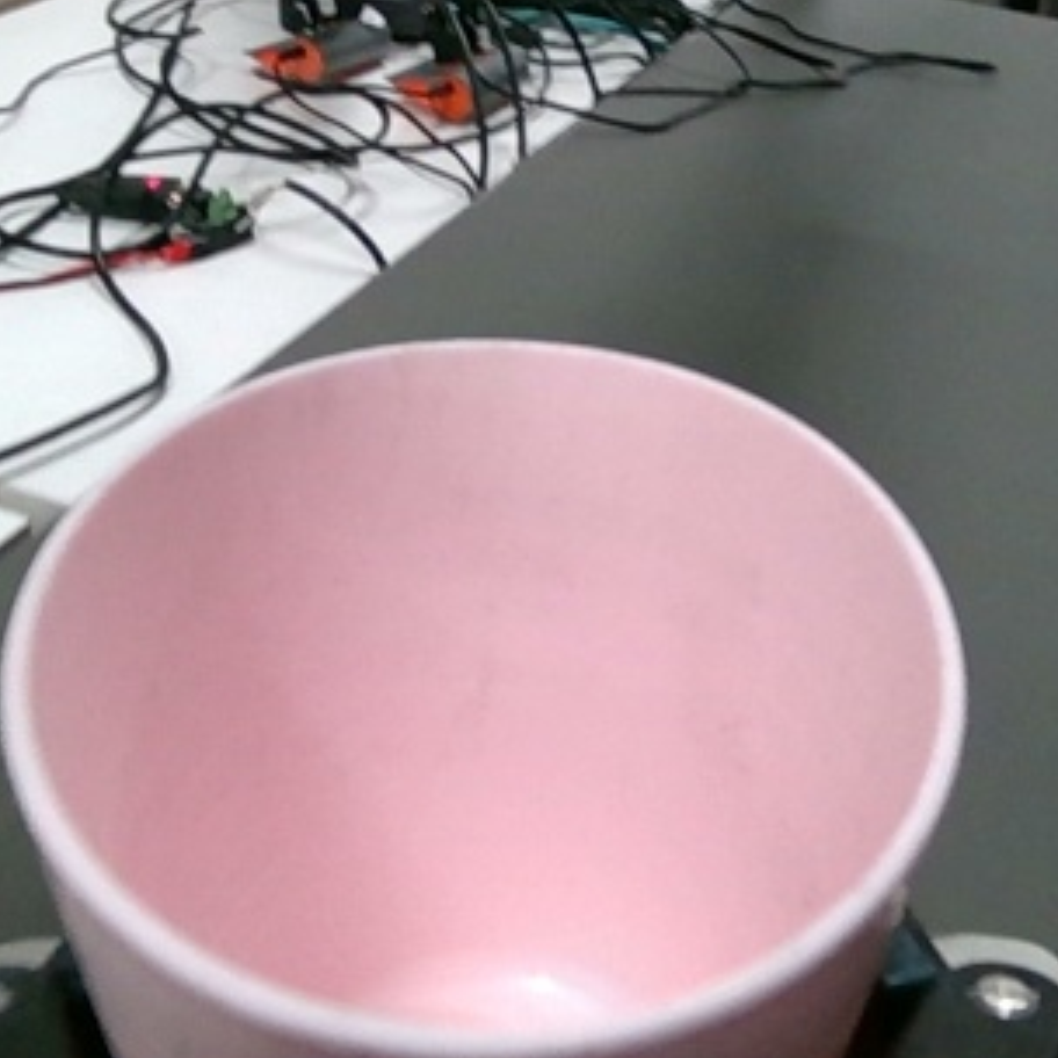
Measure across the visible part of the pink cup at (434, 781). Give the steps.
Actual size: about 6.3 cm
Edge pixels: (12, 781), (951, 781)
Size in the image = 951 - 12 = 939 px
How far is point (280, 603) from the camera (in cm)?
12.9
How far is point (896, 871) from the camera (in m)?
0.089
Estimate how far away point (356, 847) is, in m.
0.146
